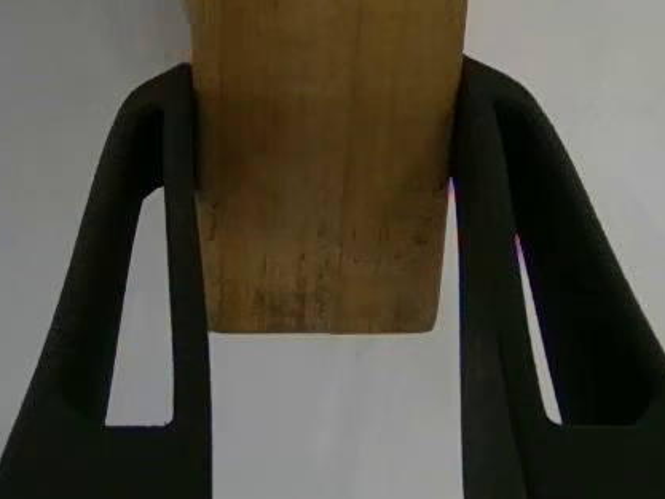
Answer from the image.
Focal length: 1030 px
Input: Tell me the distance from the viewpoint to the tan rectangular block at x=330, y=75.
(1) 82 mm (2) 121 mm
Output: (2) 121 mm
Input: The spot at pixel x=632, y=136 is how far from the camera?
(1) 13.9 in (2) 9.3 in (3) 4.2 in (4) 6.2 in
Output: (2) 9.3 in
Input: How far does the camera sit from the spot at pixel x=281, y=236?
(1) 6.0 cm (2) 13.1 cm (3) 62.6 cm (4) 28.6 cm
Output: (2) 13.1 cm
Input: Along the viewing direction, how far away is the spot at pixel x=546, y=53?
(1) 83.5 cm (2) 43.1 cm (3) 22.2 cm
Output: (3) 22.2 cm
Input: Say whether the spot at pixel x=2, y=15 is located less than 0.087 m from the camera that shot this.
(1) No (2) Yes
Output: (1) No
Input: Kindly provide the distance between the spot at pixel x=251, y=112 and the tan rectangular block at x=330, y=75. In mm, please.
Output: 11 mm
